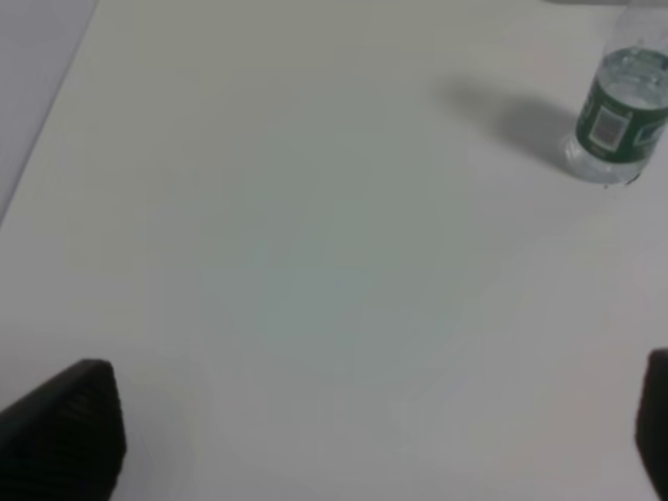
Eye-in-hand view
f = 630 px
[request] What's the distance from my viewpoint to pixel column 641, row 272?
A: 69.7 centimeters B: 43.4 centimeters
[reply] B
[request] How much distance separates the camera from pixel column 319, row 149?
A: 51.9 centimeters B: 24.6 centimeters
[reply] A
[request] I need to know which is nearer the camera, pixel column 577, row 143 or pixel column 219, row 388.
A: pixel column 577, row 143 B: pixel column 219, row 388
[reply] B
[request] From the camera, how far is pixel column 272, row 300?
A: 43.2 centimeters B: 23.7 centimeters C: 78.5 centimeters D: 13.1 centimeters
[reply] A
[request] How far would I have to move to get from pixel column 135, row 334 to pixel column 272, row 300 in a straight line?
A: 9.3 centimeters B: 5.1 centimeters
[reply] A
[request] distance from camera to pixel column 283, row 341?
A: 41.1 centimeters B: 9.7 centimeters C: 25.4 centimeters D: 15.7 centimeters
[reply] A
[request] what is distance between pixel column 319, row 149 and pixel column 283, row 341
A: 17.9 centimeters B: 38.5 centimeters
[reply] A
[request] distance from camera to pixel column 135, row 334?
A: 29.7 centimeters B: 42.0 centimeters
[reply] B
